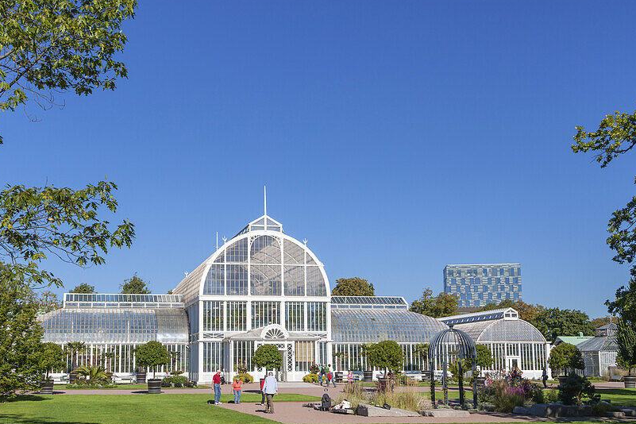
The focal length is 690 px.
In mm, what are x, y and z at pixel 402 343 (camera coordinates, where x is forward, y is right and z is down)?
(63172, 7625, 11878)

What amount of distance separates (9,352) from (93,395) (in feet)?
23.5

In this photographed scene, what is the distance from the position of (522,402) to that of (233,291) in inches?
1278

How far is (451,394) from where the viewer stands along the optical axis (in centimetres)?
3957

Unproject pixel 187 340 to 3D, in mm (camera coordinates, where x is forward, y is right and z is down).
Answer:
(58709, -11154, 10980)

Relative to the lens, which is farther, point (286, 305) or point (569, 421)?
point (286, 305)

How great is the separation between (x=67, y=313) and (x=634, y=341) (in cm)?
4317

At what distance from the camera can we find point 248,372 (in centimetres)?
5392

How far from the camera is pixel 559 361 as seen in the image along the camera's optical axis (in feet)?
194

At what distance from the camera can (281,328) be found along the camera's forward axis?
180ft

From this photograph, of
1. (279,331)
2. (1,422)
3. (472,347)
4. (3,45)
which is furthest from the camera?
(279,331)

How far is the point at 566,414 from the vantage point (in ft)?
81.8

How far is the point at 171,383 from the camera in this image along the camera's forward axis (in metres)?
50.7

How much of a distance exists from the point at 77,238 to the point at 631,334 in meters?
38.3

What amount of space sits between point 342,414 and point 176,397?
14.2 m

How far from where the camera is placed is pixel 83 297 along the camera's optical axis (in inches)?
2466

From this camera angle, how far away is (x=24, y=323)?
33.3m

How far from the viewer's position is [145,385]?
49409 mm

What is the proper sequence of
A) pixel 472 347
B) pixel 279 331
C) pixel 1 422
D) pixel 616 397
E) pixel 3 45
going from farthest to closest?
pixel 279 331
pixel 616 397
pixel 472 347
pixel 1 422
pixel 3 45

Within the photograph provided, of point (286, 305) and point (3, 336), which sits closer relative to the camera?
point (3, 336)

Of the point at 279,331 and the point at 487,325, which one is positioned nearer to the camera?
the point at 279,331

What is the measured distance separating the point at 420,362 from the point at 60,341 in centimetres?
3124

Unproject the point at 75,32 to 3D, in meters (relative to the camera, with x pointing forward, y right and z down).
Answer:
(14.55, -5.17, -3.84)
